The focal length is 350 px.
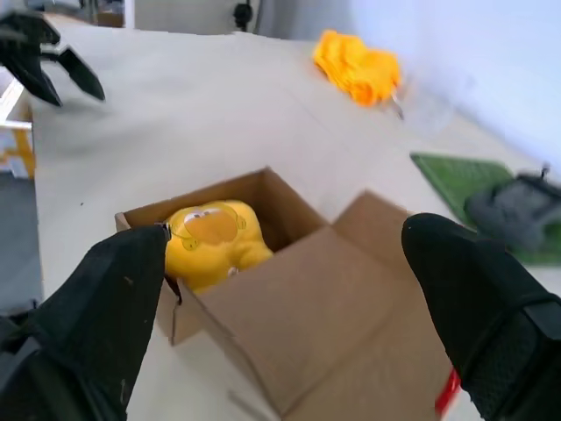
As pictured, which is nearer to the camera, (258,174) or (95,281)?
(95,281)

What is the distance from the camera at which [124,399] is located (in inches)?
2.65

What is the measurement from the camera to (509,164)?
0.65m

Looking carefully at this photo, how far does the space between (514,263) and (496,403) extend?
1.06 inches

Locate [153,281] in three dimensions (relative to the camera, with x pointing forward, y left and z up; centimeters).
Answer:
(9.0, 3.1, -1.9)

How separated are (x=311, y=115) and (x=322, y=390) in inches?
20.96

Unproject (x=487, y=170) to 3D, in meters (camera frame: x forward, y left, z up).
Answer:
(0.606, -0.388, 0.066)

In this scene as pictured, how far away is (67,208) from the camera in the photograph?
338mm

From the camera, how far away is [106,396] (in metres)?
0.06

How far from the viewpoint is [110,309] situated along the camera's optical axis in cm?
6.4

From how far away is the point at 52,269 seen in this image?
28.4 cm

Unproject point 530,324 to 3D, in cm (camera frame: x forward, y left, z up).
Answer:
(5.7, -4.4, -2.0)

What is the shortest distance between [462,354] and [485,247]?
0.02m

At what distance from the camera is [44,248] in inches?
11.71

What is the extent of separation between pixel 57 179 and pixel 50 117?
0.438 ft

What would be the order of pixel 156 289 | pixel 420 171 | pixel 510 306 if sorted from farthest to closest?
pixel 420 171
pixel 156 289
pixel 510 306

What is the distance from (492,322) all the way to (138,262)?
0.07 metres

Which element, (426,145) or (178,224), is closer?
(178,224)

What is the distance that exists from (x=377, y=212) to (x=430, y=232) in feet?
0.63

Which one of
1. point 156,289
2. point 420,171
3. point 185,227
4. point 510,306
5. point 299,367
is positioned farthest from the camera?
point 420,171

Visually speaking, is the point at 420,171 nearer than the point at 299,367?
No

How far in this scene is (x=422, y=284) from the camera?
93 mm

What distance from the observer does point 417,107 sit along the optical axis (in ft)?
2.20
